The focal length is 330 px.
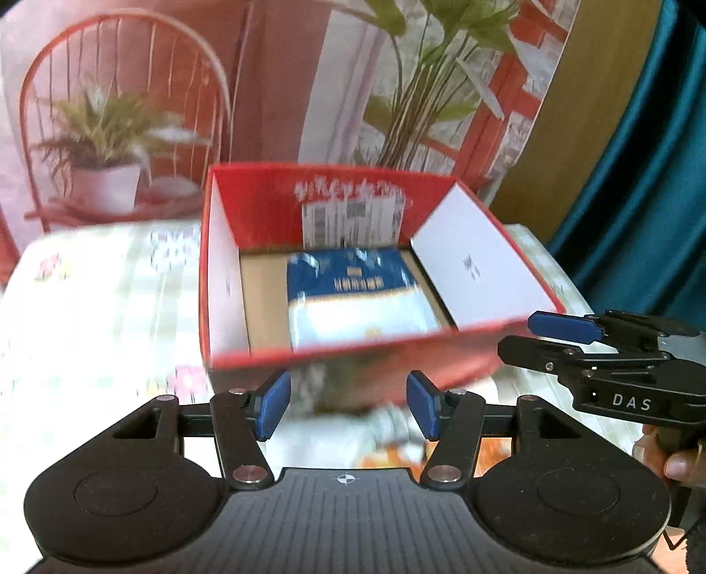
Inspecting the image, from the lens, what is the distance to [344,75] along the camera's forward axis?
15.37 inches

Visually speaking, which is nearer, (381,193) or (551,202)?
(381,193)

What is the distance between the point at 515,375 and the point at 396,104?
1.369 feet

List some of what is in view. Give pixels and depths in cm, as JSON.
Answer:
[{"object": "blue-and-white soft pack", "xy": [358, 296], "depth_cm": 34.1}, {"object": "checked tablecloth", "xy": [102, 283], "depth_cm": 31.0}, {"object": "red box", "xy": [353, 353], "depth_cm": 19.0}]

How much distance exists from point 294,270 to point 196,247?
13.9 cm

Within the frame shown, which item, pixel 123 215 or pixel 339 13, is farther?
pixel 123 215

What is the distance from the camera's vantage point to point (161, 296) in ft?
1.047

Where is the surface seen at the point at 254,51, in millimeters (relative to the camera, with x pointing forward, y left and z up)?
(330, 121, 312)

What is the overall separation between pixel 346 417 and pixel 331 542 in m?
0.240

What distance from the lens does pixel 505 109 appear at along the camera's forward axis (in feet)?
1.465

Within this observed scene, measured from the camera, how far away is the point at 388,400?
0.273 metres

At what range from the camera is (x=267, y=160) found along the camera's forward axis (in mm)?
469

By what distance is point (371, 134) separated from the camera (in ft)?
1.584

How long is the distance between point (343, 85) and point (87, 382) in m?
0.482

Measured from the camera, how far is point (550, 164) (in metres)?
0.543

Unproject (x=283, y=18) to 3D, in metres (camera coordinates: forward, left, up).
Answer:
(0.303, 0.081, 0.346)

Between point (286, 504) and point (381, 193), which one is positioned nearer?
point (286, 504)

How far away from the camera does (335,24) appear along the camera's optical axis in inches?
12.73
